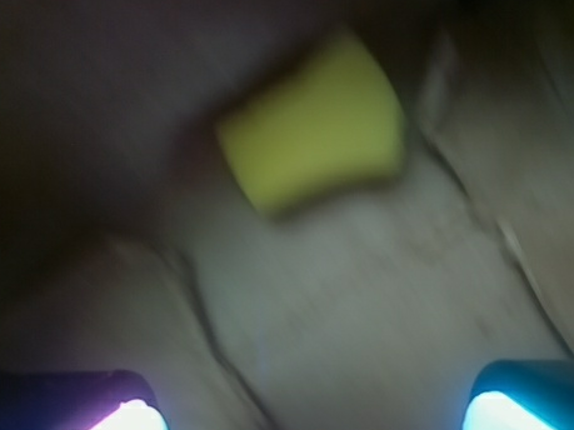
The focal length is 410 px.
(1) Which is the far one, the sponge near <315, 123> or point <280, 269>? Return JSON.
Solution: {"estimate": "point <280, 269>"}
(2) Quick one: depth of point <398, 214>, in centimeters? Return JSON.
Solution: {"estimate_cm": 15.3}
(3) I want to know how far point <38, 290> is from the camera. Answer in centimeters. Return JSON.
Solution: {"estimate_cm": 14.5}
